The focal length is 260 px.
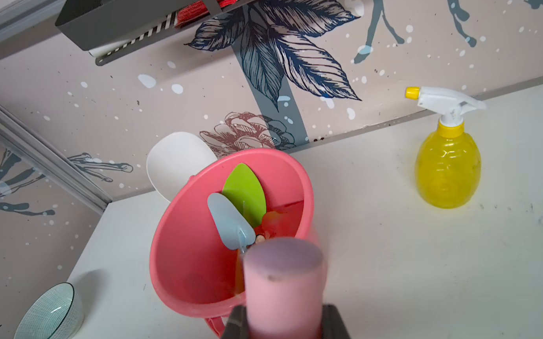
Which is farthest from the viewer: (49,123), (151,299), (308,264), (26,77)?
(49,123)

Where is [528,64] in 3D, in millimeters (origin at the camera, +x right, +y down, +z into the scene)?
(534, -203, 508)

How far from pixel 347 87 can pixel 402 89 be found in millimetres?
123

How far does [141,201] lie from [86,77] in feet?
0.98

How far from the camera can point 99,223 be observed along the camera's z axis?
741 millimetres

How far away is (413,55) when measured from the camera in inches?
20.66

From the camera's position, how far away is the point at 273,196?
0.42 metres

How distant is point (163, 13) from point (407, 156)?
17.77 inches

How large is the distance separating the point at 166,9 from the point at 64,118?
1.610ft

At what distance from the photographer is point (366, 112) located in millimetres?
604

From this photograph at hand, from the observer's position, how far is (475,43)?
0.50 m

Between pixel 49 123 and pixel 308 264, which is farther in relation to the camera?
pixel 49 123

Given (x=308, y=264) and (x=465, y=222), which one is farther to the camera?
(x=465, y=222)

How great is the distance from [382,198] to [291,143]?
0.28 metres

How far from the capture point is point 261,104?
2.020 feet

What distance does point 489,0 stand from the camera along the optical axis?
45.4 cm

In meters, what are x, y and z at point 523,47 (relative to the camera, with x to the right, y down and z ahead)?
(0.508, -0.229, 0.493)

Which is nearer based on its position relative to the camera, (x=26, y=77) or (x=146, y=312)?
(x=146, y=312)

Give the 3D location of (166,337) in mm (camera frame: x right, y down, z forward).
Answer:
(-172, 260, 456)

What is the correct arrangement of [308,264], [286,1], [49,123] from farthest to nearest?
1. [49,123]
2. [286,1]
3. [308,264]

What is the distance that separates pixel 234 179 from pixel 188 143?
0.16 metres

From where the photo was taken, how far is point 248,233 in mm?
397

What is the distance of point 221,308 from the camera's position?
0.822ft
